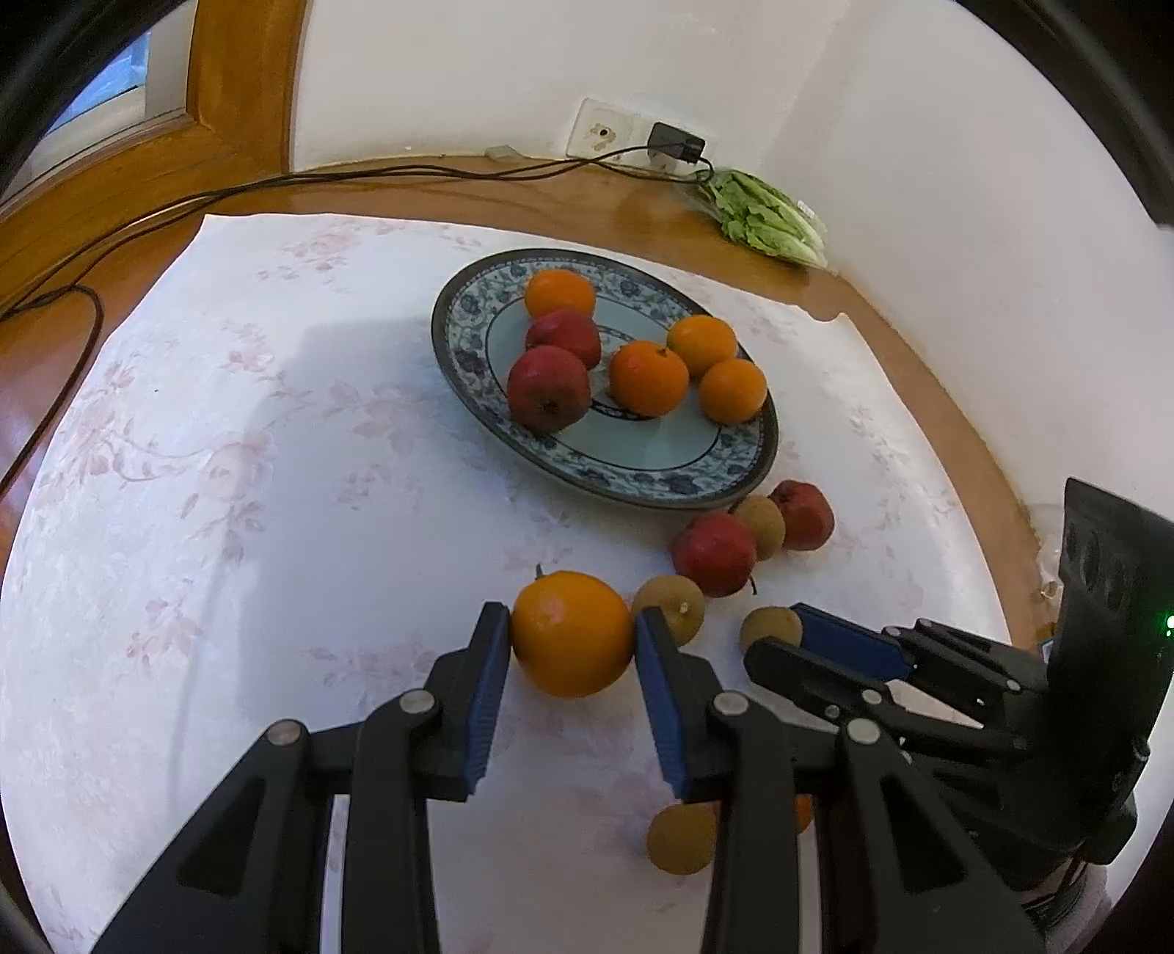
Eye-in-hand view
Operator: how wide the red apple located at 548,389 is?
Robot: 31 millimetres
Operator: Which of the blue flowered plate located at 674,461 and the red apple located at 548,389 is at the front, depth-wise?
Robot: The red apple is closest.
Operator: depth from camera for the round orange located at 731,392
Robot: About 199 millimetres from the camera.
